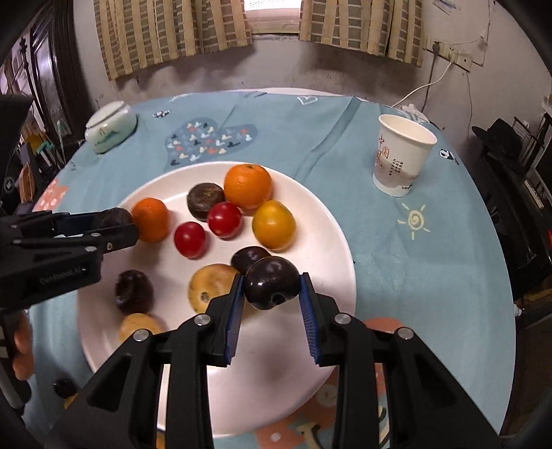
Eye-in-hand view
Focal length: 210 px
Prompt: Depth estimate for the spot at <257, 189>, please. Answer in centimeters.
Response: around 18.3 cm

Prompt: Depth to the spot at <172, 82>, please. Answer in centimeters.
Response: around 82.6 cm

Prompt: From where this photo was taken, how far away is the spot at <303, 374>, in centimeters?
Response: around 11.3 cm

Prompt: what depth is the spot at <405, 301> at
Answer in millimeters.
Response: around 151 mm

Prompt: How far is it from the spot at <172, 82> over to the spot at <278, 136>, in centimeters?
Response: around 96.5 cm

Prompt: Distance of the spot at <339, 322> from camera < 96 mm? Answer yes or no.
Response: yes

